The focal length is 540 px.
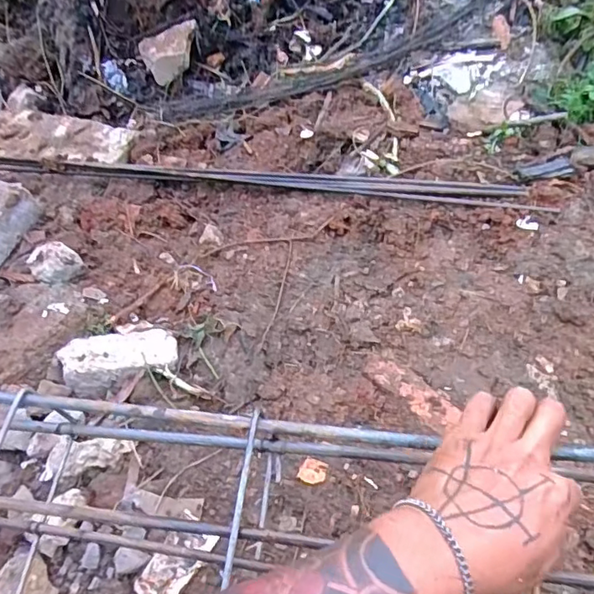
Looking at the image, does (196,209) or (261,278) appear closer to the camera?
(261,278)

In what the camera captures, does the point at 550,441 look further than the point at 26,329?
No

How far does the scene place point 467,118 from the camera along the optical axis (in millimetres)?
966

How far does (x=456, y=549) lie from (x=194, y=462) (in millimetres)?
454

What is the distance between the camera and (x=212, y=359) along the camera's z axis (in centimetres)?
72.6

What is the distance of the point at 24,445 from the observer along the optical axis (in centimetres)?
69.0

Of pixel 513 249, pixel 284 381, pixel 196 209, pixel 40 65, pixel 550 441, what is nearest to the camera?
pixel 550 441

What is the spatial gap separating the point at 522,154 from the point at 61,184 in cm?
85.7

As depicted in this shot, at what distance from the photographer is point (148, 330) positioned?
787mm

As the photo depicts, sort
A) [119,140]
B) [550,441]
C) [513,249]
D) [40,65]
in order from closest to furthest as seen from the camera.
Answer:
[550,441] → [513,249] → [119,140] → [40,65]

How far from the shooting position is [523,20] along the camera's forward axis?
101.8cm

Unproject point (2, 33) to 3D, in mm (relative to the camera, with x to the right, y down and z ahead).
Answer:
(-867, -773, 1573)

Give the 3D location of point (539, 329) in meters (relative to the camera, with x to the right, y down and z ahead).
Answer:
(0.332, 0.044, 0.732)

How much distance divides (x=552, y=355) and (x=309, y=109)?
2.142 feet

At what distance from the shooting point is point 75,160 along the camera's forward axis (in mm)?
1073

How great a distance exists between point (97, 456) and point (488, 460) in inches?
20.69

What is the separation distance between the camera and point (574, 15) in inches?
38.49

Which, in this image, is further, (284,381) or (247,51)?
(247,51)

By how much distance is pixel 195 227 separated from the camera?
3.071 ft

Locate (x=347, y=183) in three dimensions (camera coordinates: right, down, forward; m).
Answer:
(0.086, -0.192, 0.905)

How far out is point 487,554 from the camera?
0.856 ft

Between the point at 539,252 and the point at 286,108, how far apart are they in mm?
571

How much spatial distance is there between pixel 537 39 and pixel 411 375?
2.394ft
